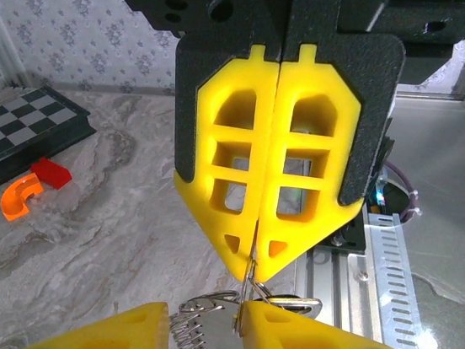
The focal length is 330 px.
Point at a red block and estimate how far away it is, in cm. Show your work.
Location: (50, 173)
Opposite edges: (45, 183), (55, 163)
Size in the image = √((55 − 45)² + (183 − 163)²) = 22 px
Actual size ≈ 3.5 cm
Depth = focal length × actual size ÷ size in the image = 330 × 3.5 ÷ 22 = 52.5 cm
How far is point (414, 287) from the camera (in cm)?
37.0
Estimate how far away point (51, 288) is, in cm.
40.4
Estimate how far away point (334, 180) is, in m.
0.083
